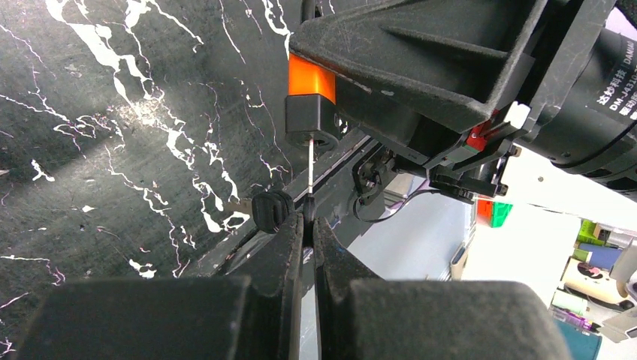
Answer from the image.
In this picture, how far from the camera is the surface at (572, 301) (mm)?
It's roughly 2230 mm from the lens.

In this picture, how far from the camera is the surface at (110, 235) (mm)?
It's roughly 229 mm from the lens.

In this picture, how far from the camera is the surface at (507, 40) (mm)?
It's roughly 119 mm from the lens.

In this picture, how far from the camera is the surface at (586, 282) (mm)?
It's roughly 2244 mm from the lens.

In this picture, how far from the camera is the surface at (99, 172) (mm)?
It's roughly 213 mm from the lens.

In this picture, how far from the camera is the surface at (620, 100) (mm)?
It's roughly 124 mm from the lens.

